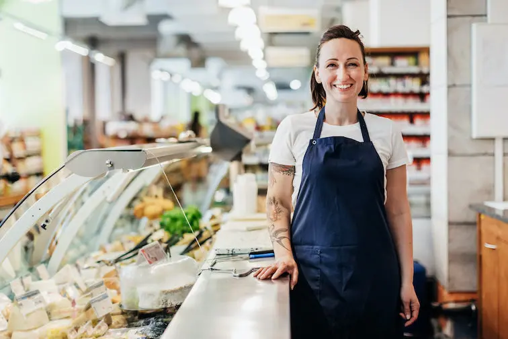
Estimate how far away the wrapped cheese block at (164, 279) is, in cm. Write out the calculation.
Endpoints: (120, 289), (197, 276)
Physical size: about 29.5 cm
Size in pixels = sqrt((197 - 120)^2 + (289 - 276)^2) = 78 px
Focal length: about 530 px
Depth = focal length * physical size / size in pixels = 530 * 29.5 / 78 = 200.4 cm
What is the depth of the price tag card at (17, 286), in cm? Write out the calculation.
Endpoints: (14, 279), (20, 295)
Physical size: about 7.4 cm
Size in pixels = sqrt((20 - 14)^2 + (295 - 279)^2) = 17 px
Depth = focal length * physical size / size in pixels = 530 * 7.4 / 17 = 230.7 cm
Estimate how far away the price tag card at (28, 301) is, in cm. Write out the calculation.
Endpoints: (17, 306), (43, 297)
Physical size: about 10.7 cm
Size in pixels = sqrt((43 - 17)^2 + (306 - 297)^2) = 28 px
Depth = focal length * physical size / size in pixels = 530 * 10.7 / 28 = 202.5 cm
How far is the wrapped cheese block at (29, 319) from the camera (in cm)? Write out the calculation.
Endpoints: (8, 320), (49, 320)
Physical size: about 15.7 cm
Size in pixels = 49 - 8 = 41 px
Depth = focal length * physical size / size in pixels = 530 * 15.7 / 41 = 203.0 cm
